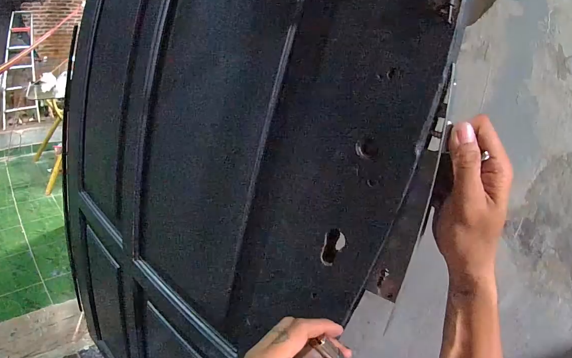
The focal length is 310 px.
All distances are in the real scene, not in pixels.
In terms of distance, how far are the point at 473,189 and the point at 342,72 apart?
5.44 inches

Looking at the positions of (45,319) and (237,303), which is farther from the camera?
(45,319)

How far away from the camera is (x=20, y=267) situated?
1.135 metres

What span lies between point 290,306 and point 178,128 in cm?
26.6

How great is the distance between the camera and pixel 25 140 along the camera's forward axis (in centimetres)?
222.2

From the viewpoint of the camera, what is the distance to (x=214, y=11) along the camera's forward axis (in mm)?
330

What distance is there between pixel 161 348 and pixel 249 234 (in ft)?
1.355

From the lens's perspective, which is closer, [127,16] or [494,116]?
[127,16]

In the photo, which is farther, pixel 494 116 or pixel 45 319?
pixel 45 319

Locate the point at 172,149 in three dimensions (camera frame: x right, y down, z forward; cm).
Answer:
(-15.6, -4.4, 41.1)

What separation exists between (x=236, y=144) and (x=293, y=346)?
0.214 m

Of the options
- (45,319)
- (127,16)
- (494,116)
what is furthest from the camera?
(45,319)

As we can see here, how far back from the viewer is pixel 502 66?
2.347ft

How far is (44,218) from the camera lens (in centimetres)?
159.1

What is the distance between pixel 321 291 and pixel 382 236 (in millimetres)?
87

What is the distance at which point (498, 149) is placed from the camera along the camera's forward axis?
19.6 cm

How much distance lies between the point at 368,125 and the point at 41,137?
10.399ft

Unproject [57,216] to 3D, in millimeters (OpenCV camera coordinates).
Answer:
(-1540, 190, 1678)

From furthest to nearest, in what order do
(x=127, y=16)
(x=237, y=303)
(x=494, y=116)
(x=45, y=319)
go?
(x=45, y=319) > (x=494, y=116) > (x=127, y=16) > (x=237, y=303)

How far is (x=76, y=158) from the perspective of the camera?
0.682 metres

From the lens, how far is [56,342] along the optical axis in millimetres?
849

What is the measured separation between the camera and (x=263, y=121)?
0.308 meters

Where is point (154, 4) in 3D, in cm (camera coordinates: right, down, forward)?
(-19.9, -28.4, 40.2)
